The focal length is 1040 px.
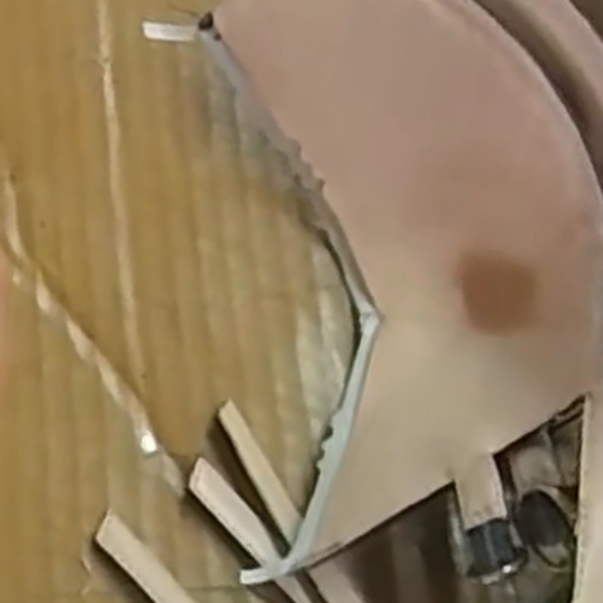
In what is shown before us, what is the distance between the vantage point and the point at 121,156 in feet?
1.00

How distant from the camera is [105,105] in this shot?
0.31 meters

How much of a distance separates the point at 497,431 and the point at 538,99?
7.7 centimetres

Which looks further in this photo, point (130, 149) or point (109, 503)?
point (130, 149)

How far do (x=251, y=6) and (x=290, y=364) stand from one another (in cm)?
9.6

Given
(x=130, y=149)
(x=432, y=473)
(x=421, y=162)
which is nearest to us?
(x=432, y=473)

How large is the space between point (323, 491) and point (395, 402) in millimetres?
29

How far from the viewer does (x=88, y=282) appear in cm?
28.9

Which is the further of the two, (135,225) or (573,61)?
(135,225)

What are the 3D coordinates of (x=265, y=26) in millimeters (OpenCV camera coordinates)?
(-10, -73, 281)

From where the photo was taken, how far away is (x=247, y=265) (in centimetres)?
29.4

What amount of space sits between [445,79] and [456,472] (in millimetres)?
96

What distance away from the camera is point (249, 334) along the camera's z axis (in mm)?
287

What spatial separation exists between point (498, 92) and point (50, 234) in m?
0.13

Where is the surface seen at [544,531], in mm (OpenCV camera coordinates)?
(52, 50, 229)

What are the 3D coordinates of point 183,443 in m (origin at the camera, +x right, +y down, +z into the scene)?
(-0.031, 0.038, 0.275)

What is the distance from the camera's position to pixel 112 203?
298 mm

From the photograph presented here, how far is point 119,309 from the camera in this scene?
288 mm

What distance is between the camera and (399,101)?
27.3 cm

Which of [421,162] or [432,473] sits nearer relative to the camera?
[432,473]

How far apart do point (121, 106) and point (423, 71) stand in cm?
9.6

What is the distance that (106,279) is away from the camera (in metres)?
0.29

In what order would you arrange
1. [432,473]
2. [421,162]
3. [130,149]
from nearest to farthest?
[432,473]
[421,162]
[130,149]
